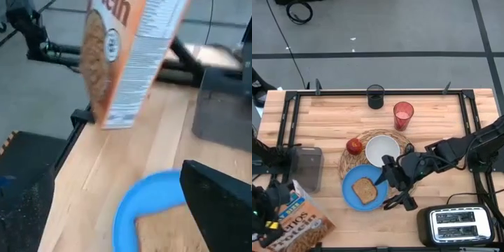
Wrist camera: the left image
- up/down move to align with the toast slice at 164,234 (tool frame) (cm; use signs: + is down): +19.5
- the toast slice at 164,234 depth (from camera) (cm): 31.5
